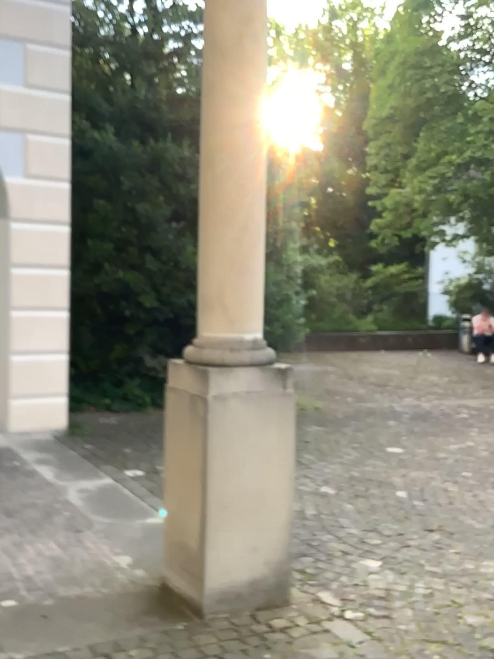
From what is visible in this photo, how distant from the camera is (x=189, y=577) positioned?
3061 mm

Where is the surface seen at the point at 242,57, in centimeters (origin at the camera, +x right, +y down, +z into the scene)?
(-2, -108, 298)

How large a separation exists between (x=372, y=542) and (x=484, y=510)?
44.5 inches

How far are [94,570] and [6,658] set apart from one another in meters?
0.80

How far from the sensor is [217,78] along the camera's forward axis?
9.86 ft

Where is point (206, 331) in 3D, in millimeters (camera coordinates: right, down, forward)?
(-164, 7, 3096)

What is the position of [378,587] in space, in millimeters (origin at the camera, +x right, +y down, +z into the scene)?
(590, 1155, 3436)

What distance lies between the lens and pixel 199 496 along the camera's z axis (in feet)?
9.83

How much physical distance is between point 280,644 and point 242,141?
75.3 inches

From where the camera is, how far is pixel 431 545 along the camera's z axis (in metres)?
4.10

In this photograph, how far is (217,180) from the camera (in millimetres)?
3011

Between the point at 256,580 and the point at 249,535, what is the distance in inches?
8.1

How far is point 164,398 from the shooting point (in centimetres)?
315

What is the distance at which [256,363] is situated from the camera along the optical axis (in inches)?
120

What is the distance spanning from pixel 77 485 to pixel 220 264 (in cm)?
217

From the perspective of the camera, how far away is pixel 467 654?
2854 millimetres

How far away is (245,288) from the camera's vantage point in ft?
10.1
